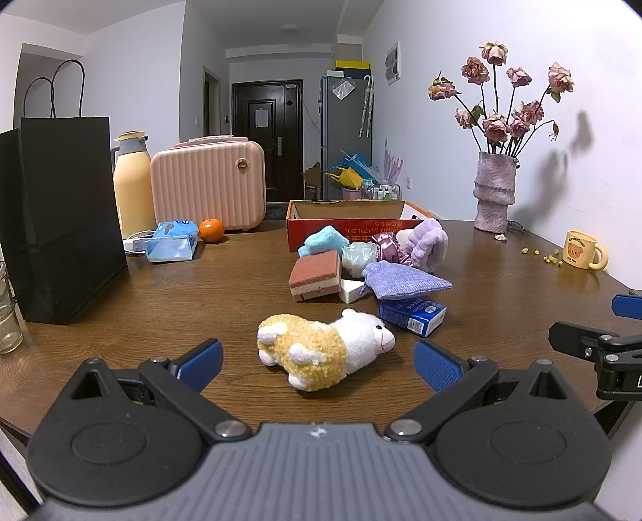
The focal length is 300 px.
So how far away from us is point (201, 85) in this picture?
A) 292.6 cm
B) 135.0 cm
A
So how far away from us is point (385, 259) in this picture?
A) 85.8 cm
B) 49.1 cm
B
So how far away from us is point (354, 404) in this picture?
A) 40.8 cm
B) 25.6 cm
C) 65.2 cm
B
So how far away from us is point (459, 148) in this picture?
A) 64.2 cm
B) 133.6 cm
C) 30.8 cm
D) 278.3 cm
B
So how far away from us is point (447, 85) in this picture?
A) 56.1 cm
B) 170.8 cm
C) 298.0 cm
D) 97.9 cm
A
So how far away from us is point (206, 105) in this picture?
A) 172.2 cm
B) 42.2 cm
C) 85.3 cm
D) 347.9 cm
D
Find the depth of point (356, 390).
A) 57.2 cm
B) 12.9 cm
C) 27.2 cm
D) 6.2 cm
C
